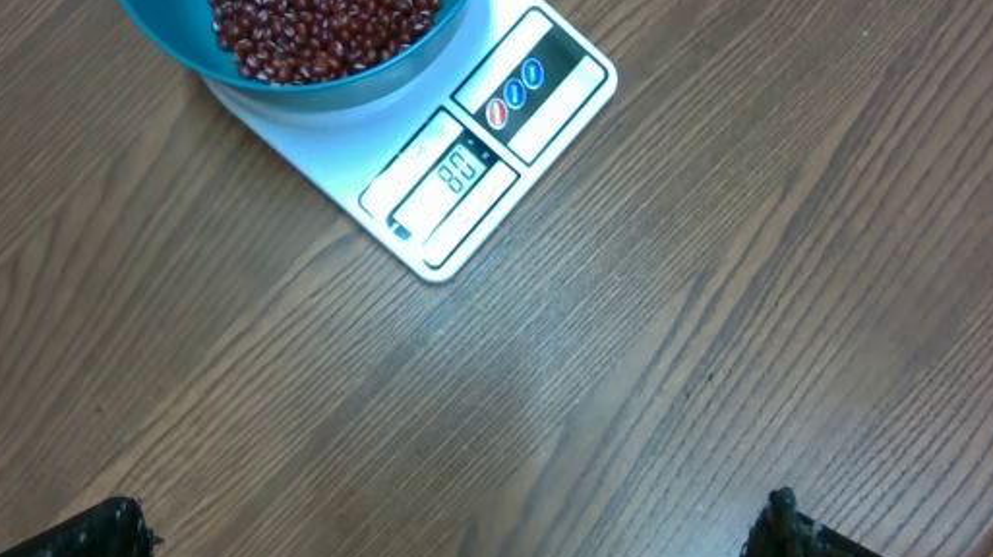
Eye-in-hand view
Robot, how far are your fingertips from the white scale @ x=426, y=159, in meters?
Approx. 0.255 meters
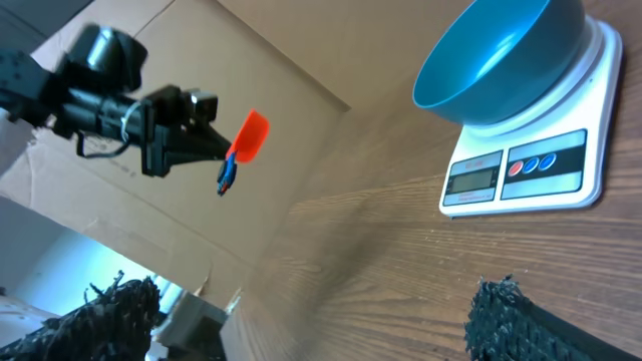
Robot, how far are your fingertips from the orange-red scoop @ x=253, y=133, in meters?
Approx. 0.300 meters
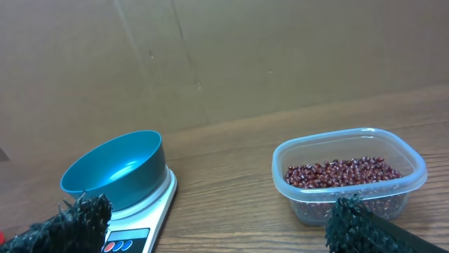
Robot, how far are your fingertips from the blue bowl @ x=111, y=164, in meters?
Approx. 0.412 meters
